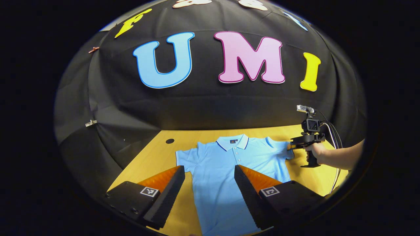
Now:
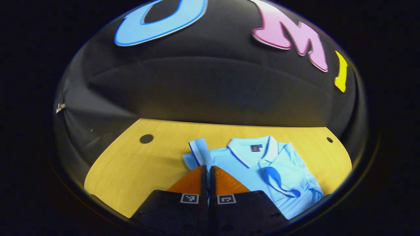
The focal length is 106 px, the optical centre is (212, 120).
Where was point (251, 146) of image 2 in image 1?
[230, 140]
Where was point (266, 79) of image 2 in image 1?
[231, 102]
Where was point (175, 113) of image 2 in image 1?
[185, 125]
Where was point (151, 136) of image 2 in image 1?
[172, 139]
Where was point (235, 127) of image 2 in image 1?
[222, 130]
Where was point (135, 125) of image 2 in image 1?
[159, 135]
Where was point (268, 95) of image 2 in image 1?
[236, 110]
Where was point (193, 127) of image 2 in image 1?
[197, 133]
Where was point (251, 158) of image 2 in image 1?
[229, 146]
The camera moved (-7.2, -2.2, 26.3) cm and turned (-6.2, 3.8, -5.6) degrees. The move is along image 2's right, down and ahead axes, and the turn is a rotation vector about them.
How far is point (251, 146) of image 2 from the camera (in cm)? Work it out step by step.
In image 1: (230, 140)
Lens distortion: too large to triangulate
Depth by eye ≈ 31.1 cm
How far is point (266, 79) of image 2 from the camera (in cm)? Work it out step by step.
In image 1: (231, 102)
Lens distortion: too large to triangulate
Depth by eye ≈ 24.0 cm
